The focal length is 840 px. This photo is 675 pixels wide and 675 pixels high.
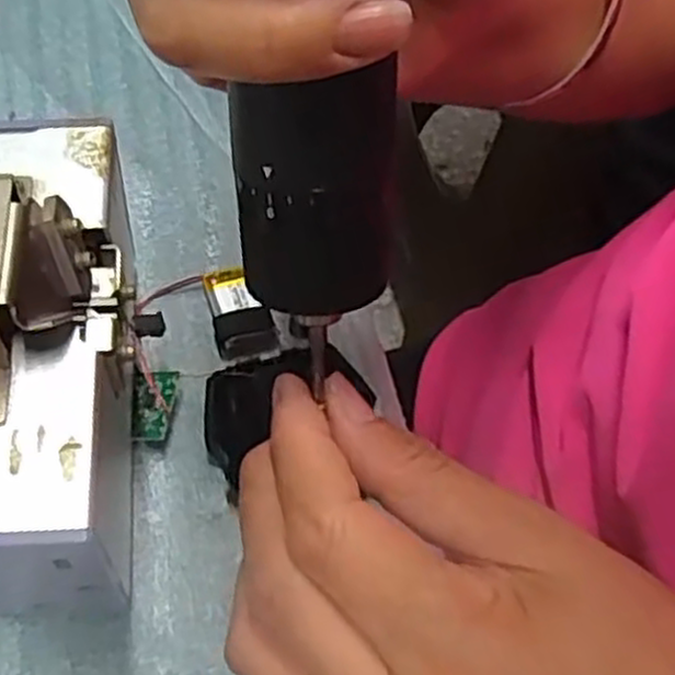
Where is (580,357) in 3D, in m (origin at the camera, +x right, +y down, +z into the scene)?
(0.093, 0.007, 0.343)

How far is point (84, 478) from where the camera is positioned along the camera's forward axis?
0.192 m

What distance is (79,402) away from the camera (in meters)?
0.201

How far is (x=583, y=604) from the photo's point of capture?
190 mm

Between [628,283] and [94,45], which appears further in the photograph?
[94,45]

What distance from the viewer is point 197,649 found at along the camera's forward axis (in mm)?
254

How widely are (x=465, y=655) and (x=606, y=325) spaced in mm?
188

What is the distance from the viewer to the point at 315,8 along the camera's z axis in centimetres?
14.0

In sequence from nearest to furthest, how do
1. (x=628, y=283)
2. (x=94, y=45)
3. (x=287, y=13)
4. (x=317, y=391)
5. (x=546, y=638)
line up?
(x=287, y=13)
(x=546, y=638)
(x=317, y=391)
(x=628, y=283)
(x=94, y=45)

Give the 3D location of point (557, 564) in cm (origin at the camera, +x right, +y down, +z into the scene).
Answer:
(4.7, 4.9, 19.7)

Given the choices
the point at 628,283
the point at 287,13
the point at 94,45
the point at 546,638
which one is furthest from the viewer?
the point at 94,45

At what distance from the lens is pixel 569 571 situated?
196mm

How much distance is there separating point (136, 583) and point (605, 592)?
138mm

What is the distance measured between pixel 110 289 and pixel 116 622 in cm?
10.3

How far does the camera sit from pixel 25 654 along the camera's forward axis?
248mm

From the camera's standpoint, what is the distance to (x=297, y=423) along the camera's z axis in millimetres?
209

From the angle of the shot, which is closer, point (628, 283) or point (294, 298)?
point (294, 298)

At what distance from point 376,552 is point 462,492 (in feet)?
0.115

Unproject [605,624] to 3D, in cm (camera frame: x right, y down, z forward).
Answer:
(5.4, 5.8, 18.8)

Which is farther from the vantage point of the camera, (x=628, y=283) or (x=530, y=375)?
(x=530, y=375)

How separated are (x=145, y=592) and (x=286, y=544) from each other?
0.085m

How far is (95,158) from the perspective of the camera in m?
0.235
